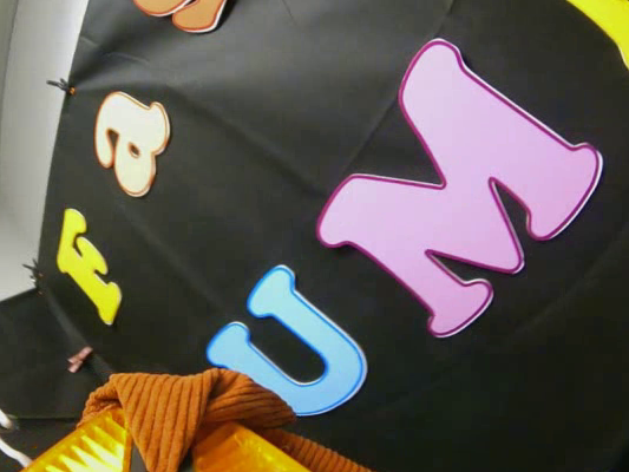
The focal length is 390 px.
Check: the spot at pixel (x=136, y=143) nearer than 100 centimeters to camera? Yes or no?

Yes

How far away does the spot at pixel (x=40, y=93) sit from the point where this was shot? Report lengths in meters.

1.314 meters

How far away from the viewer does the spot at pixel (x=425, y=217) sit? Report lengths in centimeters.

49.7 centimeters

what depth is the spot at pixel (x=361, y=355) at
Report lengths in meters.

0.604 meters

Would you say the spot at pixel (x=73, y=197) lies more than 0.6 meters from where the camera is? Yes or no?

Yes

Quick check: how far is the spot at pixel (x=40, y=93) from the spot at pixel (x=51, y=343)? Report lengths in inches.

52.4 inches

